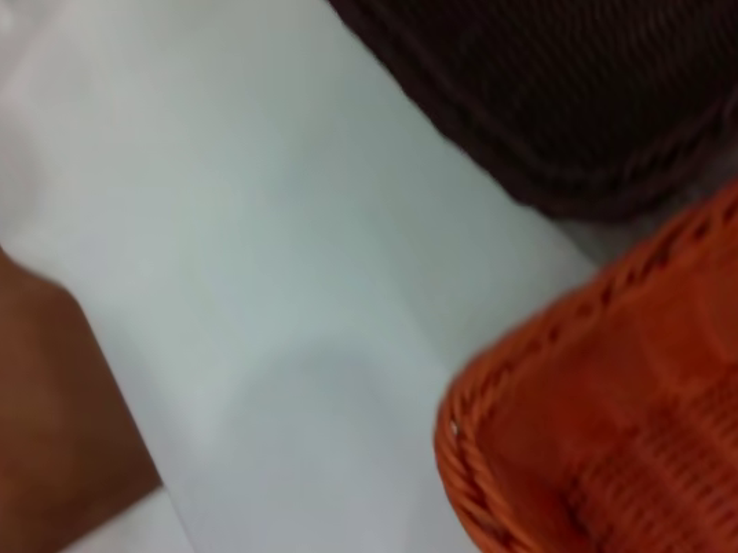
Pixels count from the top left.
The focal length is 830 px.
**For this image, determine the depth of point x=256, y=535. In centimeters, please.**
That's 35.8 cm.

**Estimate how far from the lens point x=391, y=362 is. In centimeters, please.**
Depth: 36.8 cm.

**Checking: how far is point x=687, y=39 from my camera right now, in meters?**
Roughly 0.369 m from the viewpoint.

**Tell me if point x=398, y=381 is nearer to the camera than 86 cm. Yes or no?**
Yes.

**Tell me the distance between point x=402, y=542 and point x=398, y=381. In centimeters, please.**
Looks like 6.7 cm.

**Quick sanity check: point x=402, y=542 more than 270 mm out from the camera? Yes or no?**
Yes.

